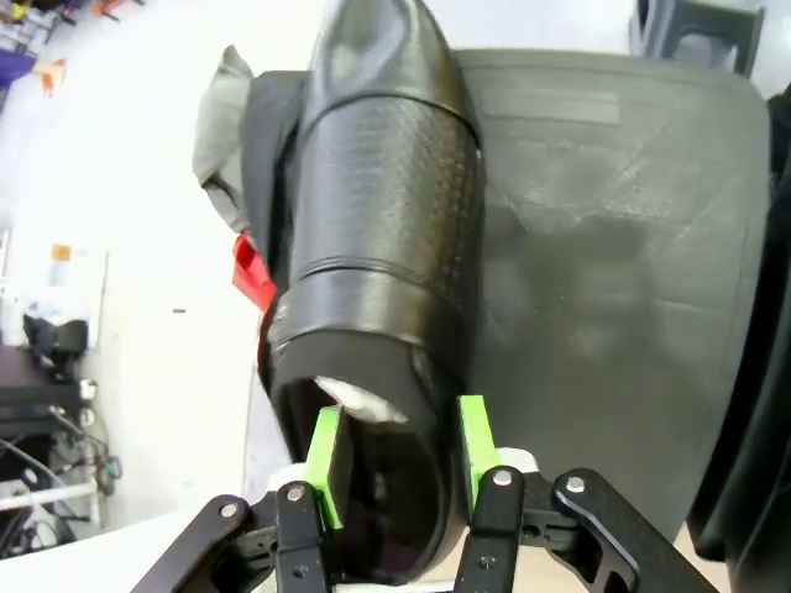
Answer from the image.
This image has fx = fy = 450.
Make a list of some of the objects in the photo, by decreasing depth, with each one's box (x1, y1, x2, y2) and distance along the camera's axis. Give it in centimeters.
black electronic device: [0, 346, 84, 439]; 173.0 cm
red fabric: [232, 235, 277, 314]; 81.0 cm
gray plastic stool: [629, 0, 765, 77]; 75.3 cm
gray fabric: [193, 46, 253, 232]; 66.3 cm

